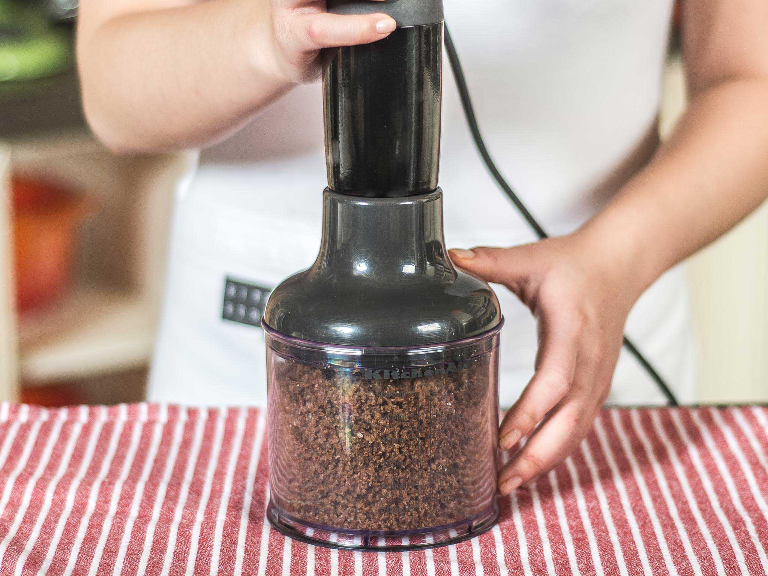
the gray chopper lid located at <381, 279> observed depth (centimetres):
72.6
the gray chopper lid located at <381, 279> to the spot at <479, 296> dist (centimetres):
5.5
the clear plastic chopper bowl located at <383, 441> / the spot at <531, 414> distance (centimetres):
10.8
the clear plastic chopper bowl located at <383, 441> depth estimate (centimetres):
72.4
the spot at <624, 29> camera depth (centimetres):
106.1
